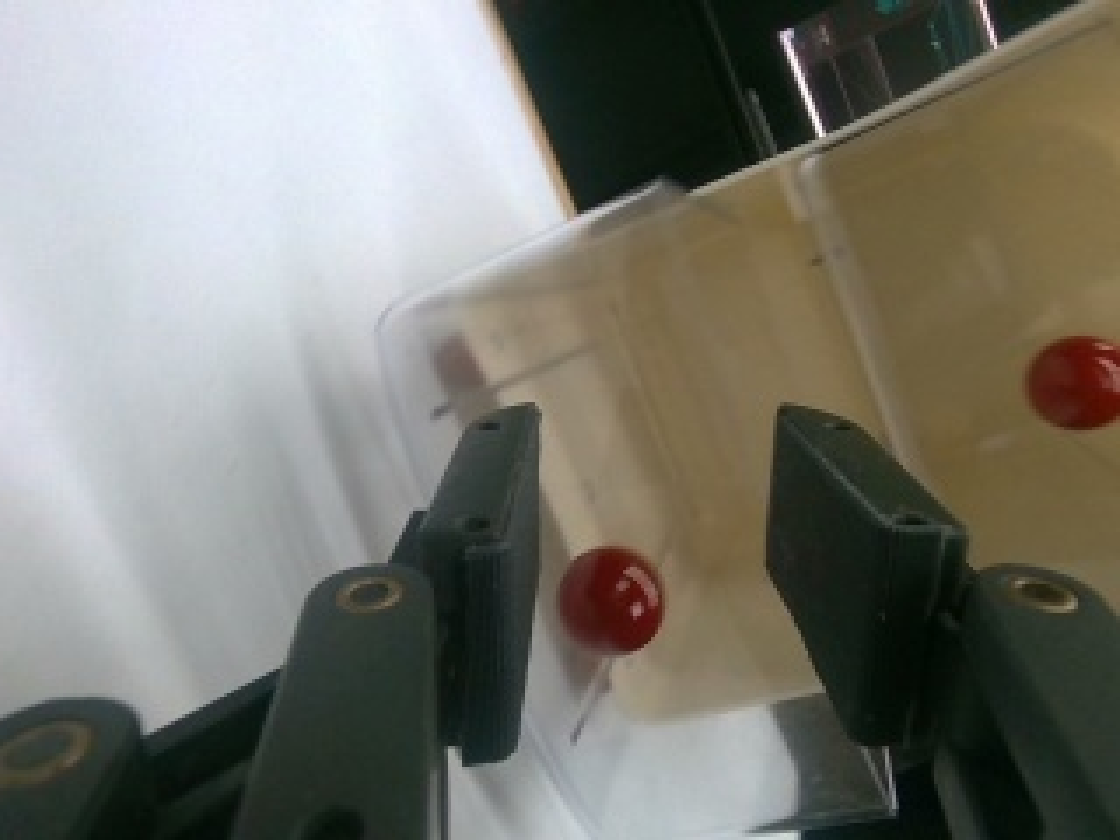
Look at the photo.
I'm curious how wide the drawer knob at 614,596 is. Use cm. About 1.7 centimetres.
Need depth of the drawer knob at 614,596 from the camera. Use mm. About 118 millimetres.
